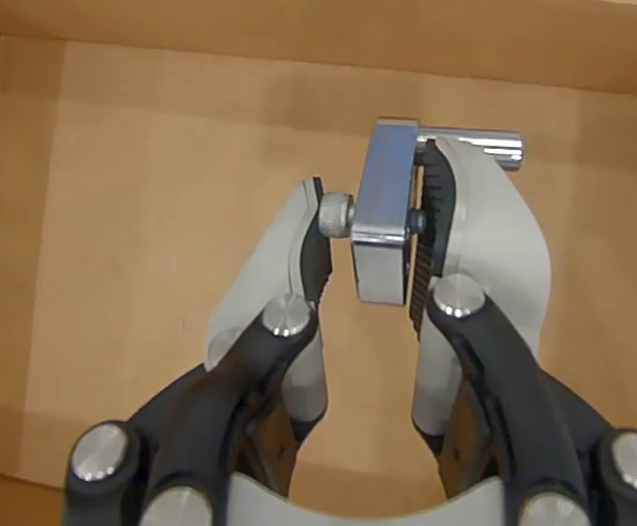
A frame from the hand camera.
Prompt: Does the gap between the lens and the surface at column 444, row 59 exceed 30 centimetres?
Response: No.

Prompt: How far from the camera would you say the surface at column 389, row 406 is? I need it in centimetres. Round it.
Response: Around 22 centimetres.

Prompt: How far away does the surface at column 391, row 430 sit from the point where this was shot? I need it in centimetres. Round it.
Response: Around 22 centimetres.

